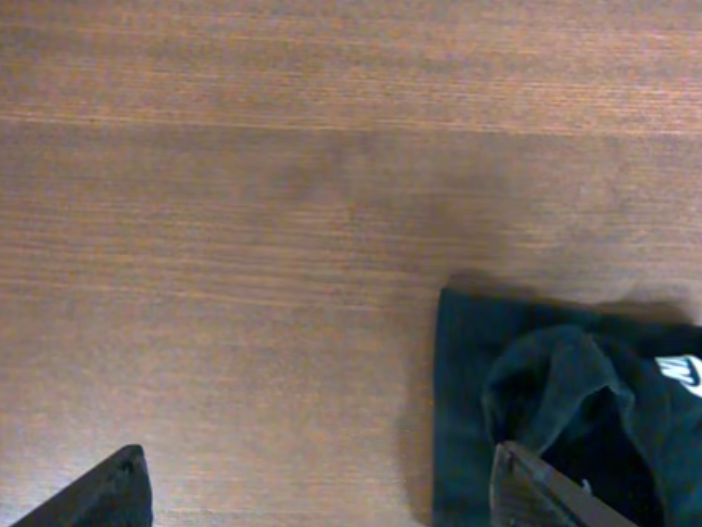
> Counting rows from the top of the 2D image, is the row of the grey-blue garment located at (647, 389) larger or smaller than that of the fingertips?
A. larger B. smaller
B
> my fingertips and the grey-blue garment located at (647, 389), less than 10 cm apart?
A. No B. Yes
A
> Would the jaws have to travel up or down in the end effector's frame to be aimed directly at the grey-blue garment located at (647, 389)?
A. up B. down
B
